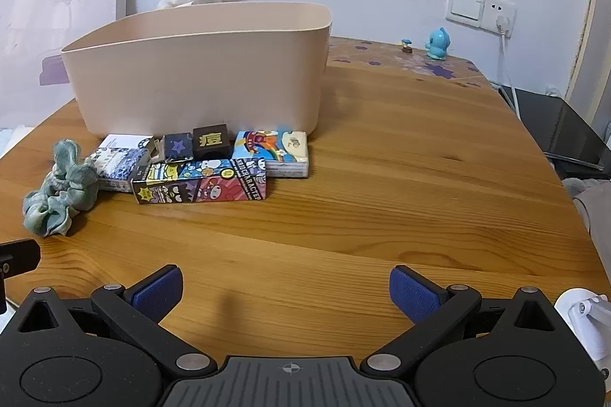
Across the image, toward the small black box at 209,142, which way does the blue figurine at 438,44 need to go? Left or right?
left
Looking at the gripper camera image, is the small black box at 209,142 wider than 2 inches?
no
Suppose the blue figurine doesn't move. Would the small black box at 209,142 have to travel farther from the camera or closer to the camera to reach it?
farther
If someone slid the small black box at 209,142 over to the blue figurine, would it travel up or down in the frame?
up
